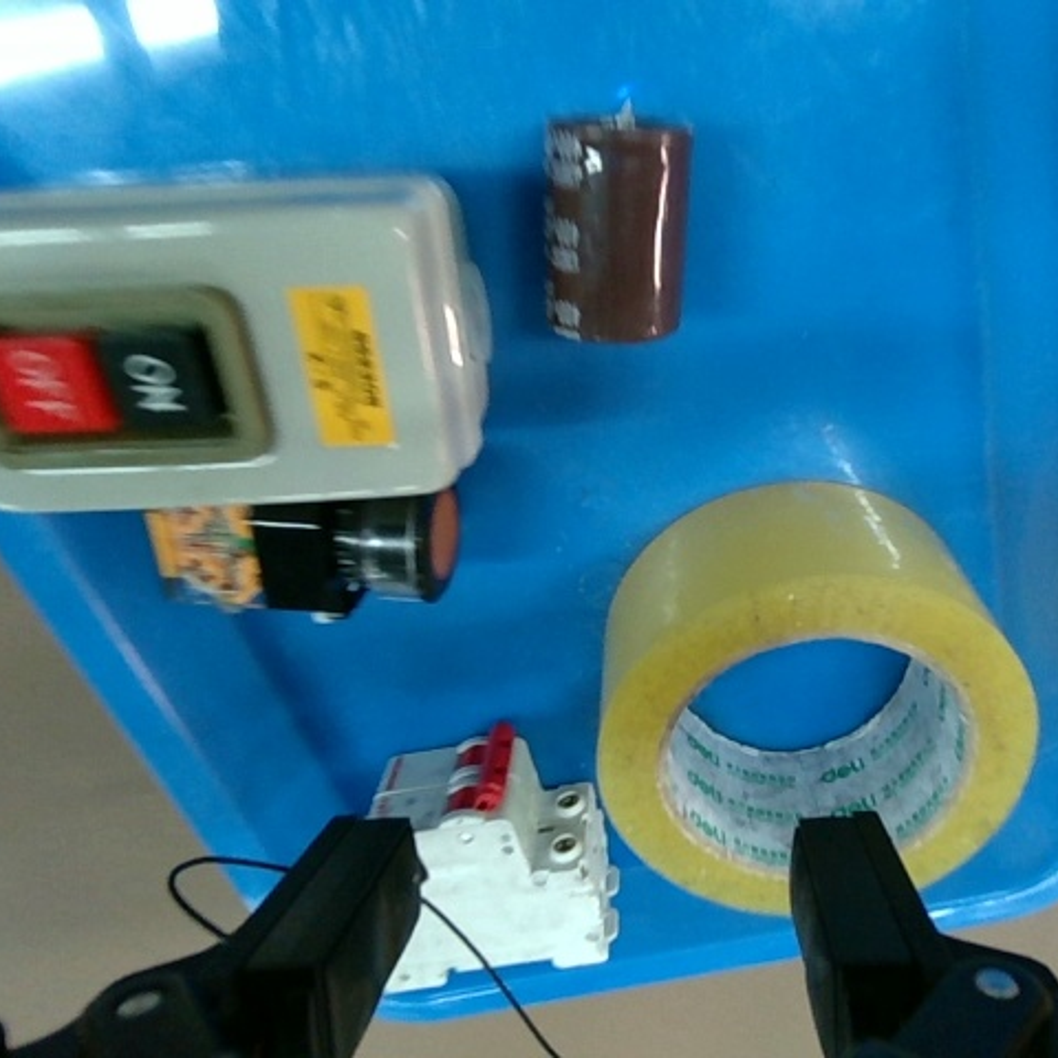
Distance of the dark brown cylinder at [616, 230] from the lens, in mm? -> 168 mm, roughly.
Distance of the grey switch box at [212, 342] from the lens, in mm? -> 152 mm, roughly.
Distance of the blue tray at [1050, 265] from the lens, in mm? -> 180 mm, roughly.
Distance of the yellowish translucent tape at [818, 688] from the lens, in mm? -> 261 mm, roughly.
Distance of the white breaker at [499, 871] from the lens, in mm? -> 243 mm, roughly.
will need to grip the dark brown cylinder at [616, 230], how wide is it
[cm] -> Something like 2.9 cm.
